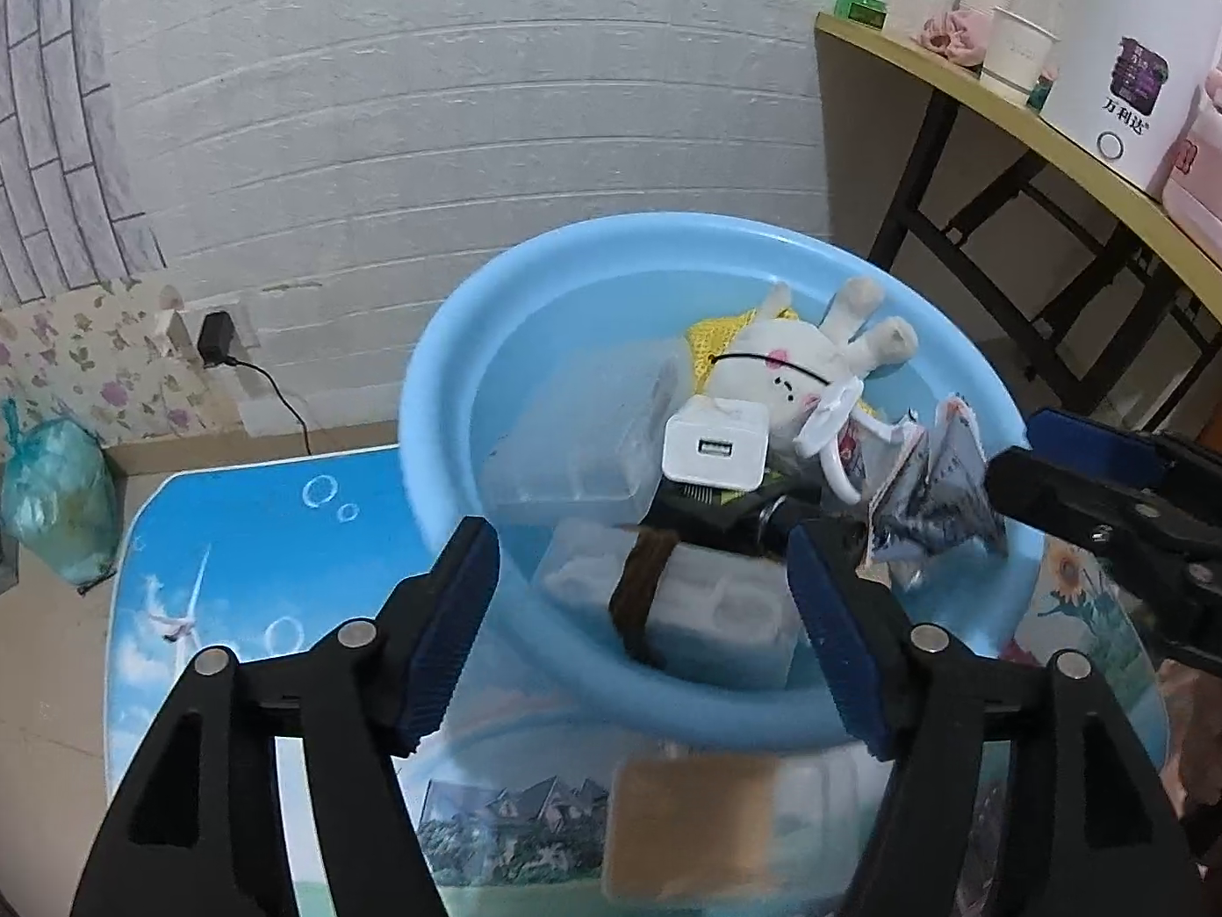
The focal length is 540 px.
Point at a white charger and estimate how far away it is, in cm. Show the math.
Position in the image: (717, 437)
Edges: (664, 434), (768, 449)
Size in the image = √((768 − 664)² + (449 − 434)²) = 105 px
Real size ≈ 3.9 cm
Distance = focal length × real size / size in the image = 540 × 3.9 / 105 = 20.1 cm
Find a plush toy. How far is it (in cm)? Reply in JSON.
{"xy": [776, 363], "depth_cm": 25.0}
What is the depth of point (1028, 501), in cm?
11.4
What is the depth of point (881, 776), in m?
0.172
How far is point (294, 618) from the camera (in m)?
0.193
